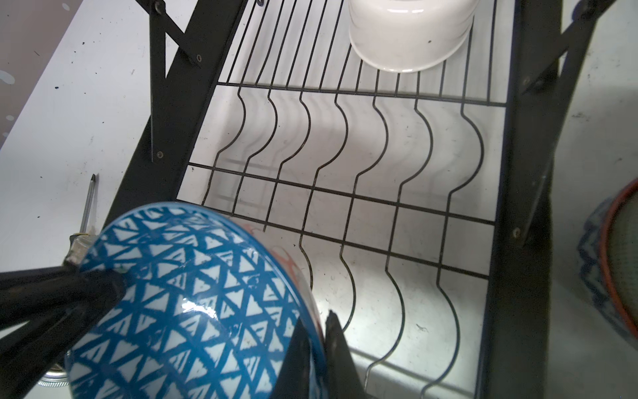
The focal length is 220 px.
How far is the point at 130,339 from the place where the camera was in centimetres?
11.0

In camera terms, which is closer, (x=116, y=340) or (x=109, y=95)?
(x=116, y=340)

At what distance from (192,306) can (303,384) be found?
9.0cm

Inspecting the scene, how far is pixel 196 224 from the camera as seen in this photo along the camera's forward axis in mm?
102

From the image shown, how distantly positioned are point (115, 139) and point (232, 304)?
0.315 meters

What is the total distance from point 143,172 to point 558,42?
295 mm

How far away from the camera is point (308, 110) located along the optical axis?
214mm

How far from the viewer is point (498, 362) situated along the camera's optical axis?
13.4 cm

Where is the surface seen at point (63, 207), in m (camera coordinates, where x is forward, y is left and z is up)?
(0.295, 0.334, -0.013)

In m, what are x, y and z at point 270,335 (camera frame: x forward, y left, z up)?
(0.117, 0.024, -0.068)

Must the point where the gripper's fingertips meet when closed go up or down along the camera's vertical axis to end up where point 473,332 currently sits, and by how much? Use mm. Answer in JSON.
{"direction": "down", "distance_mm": 43}

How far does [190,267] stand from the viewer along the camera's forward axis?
0.120 m

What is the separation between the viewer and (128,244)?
9.9 centimetres

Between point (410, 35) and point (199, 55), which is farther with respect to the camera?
point (199, 55)

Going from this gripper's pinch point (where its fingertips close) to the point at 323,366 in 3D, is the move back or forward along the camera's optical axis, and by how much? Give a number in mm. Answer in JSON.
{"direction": "back", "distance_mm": 24}

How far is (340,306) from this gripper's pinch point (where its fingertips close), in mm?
101

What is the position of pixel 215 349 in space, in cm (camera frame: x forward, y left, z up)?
(12.1, 5.5, -7.7)

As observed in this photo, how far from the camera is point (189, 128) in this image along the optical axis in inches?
8.84

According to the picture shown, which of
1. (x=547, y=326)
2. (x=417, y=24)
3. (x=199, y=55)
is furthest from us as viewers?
(x=199, y=55)

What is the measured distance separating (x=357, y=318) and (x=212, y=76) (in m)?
0.262

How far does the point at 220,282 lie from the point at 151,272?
0.034 m

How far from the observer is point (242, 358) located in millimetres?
120

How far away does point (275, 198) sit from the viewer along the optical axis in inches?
8.33

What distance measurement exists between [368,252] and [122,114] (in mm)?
370

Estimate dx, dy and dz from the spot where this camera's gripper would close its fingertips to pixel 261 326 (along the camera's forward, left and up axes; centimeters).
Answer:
(2.5, 2.9, -1.5)

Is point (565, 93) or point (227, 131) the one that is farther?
point (227, 131)

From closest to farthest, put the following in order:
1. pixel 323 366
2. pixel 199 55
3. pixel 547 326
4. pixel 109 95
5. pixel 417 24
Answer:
pixel 323 366 → pixel 547 326 → pixel 417 24 → pixel 199 55 → pixel 109 95
